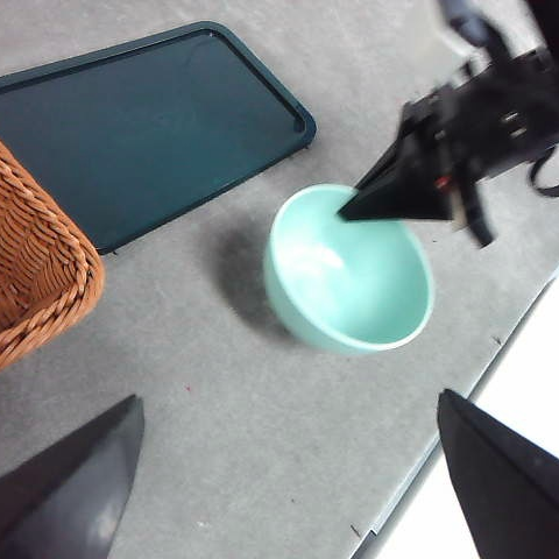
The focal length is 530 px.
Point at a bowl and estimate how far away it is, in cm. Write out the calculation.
Position in the image: (347, 273)
Edges: (263, 269), (429, 269)
Span in pixels = 429 - 263 = 166 px
Physical span ≈ 12.0 cm
Distance = focal length * physical span / span in pixels = 530 * 12.0 / 166 = 38.3 cm
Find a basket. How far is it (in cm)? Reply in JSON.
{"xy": [16, 268], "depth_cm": 32.2}
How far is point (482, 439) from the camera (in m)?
0.10
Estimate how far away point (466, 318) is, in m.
0.47
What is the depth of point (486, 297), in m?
0.49
